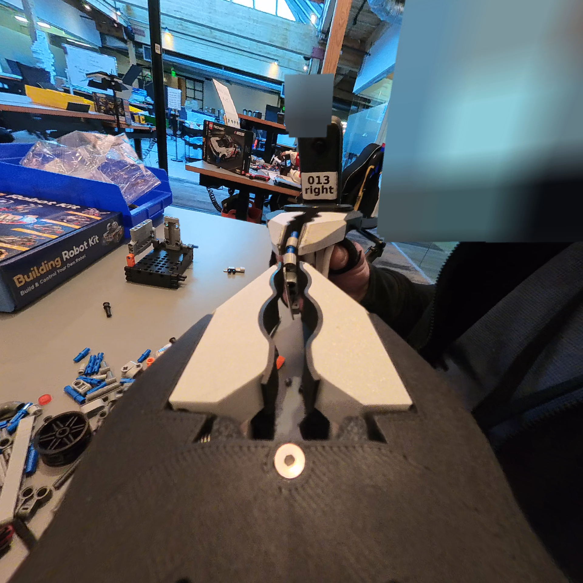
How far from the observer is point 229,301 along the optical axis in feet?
0.333

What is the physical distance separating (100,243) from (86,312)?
0.149 meters

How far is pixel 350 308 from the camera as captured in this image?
0.318 feet

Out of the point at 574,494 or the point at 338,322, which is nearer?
the point at 338,322

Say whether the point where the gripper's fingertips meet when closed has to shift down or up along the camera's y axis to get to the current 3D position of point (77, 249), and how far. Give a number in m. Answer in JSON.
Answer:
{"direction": "up", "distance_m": 0.044}

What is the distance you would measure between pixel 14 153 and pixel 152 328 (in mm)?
561

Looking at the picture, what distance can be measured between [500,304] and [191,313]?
0.359 m

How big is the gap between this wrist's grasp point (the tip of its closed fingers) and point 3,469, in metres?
0.236

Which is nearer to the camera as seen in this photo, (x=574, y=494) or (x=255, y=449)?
(x=255, y=449)

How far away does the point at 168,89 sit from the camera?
453.3cm

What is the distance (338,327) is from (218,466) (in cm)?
5.5

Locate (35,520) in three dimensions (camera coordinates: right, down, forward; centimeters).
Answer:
(-15.8, 14.1, 15.0)

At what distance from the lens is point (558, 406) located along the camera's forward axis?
0.552 ft

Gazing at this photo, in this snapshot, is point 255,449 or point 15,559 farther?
point 15,559

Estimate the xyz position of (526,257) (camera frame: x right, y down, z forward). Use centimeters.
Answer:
(21.4, -3.1, 22.2)

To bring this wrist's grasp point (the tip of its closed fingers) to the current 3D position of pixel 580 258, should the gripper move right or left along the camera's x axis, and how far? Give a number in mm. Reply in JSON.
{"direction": "right", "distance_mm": 231}

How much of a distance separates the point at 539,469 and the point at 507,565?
197 mm

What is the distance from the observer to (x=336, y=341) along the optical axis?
8.2 cm

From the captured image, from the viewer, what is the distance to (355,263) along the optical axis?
240 mm

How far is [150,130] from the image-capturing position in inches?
120.16

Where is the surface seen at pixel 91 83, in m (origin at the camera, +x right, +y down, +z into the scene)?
(-1.891, -1.971, 2.313)

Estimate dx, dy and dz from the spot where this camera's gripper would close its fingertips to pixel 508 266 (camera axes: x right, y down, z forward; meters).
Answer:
(0.205, -0.008, 0.079)

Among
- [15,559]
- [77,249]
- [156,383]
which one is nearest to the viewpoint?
[156,383]

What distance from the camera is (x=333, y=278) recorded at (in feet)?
0.845

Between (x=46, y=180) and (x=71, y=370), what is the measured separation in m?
0.371

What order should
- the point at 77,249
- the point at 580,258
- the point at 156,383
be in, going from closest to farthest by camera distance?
the point at 156,383
the point at 580,258
the point at 77,249

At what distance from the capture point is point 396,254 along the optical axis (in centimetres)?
313.4
